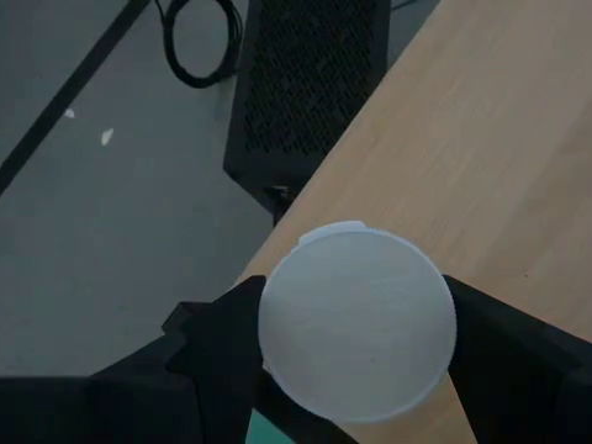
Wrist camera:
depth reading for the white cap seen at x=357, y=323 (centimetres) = 9
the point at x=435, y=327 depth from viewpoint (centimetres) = 8
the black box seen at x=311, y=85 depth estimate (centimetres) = 65
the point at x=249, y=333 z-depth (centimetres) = 9
